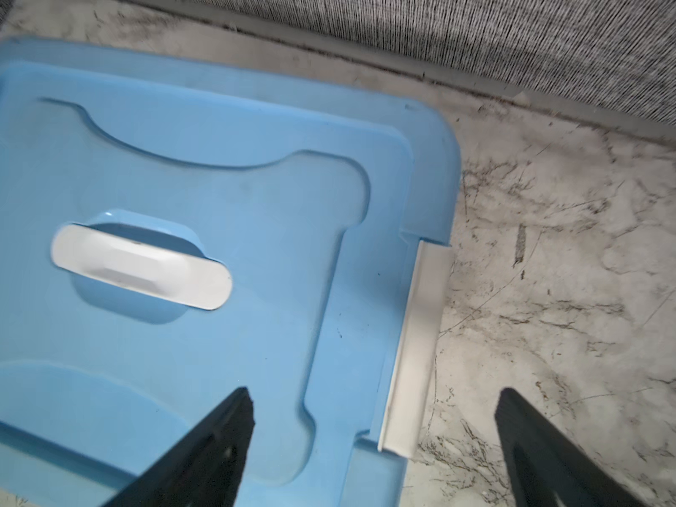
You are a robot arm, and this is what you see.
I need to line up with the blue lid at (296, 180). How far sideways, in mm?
left by 42 mm

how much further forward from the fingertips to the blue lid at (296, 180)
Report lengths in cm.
approx. 9.4 cm

